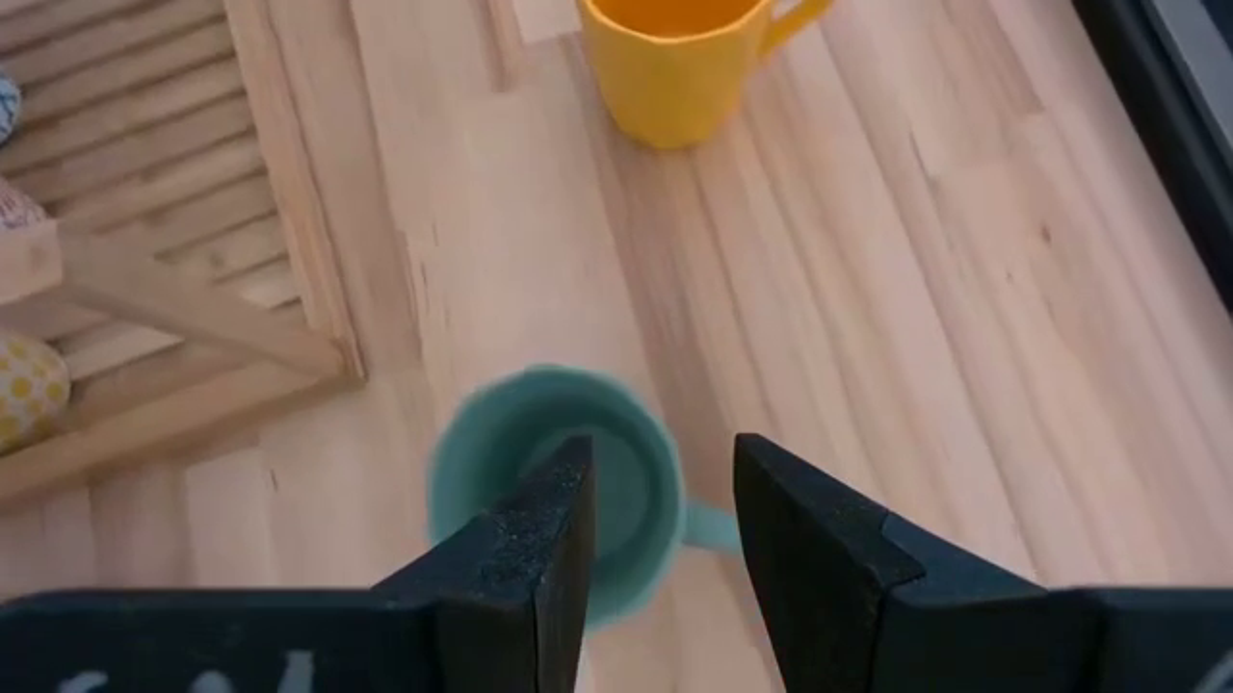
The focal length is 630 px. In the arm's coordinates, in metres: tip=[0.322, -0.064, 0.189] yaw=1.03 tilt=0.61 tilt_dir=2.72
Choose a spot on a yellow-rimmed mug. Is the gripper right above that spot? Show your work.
Yellow-rimmed mug: pixel (679, 49)
Spot straight below the gripper: (668, 482)
Offset right in the image ≈ 0.008 m
Offset up in the image ≈ 0.167 m
Image right, in the arm's axes = (cos(yaw), sin(yaw)) = (cos(1.03), sin(1.03)) = (0.515, 0.857)
Image up, in the arm's axes = (-sin(yaw), cos(yaw)) = (-0.857, 0.515)
Move = offset right * image right + offset up * image up = 0.008 * (0.515, 0.857) + 0.167 * (-0.857, 0.515) = (-0.139, 0.093) m
New position = tip + move = (0.322, -0.064) + (-0.139, 0.093) = (0.183, 0.029) m
Distance to move = sqrt((-0.139)^2 + 0.093^2) = 0.167 m
Lined up (within 0.02 m)? 0.167 >= 0.02, so no
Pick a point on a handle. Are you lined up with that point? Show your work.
Handle: pixel (713, 532)
Spot straight below the gripper: (668, 482)
Offset right in the image ≈ 0.016 m
Offset up in the image ≈ -0.016 m
Image right, in the arm's axes = (cos(yaw), sin(yaw)) = (cos(1.03), sin(1.03)) = (0.515, 0.857)
Image up, in the arm's axes = (-sin(yaw), cos(yaw)) = (-0.857, 0.515)
Move = offset right * image right + offset up * image up = 0.016 * (0.515, 0.857) + (-0.016) * (-0.857, 0.515) = (0.022, 0.005) m
New position = tip + move = (0.322, -0.064) + (0.022, 0.005) = (0.344, -0.059) m
Distance to move = sqrt(0.022^2 + 0.005^2) = 0.023 m
Lined up (within 0.02 m)? 0.023 >= 0.02, so no
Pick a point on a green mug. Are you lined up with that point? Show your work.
Green mug: pixel (553, 403)
Spot straight below the gripper: (668, 482)
Offset right in the image ≈ -0.046 m
Offset up in the image ≈ 0.033 m
Image right, in the arm's axes = (cos(yaw), sin(yaw)) = (cos(1.03), sin(1.03)) = (0.515, 0.857)
Image up, in the arm's axes = (-sin(yaw), cos(yaw)) = (-0.857, 0.515)
Move = offset right * image right + offset up * image up = -0.046 * (0.515, 0.857) + 0.033 * (-0.857, 0.515) = (-0.052, -0.022) m
New position = tip + move = (0.322, -0.064) + (-0.052, -0.022) = (0.270, -0.086) m
Distance to move = sqrt((-0.052)^2 + (-0.022)^2) = 0.056 m
Lined up (within 0.02 m)? 0.056 >= 0.02, so no
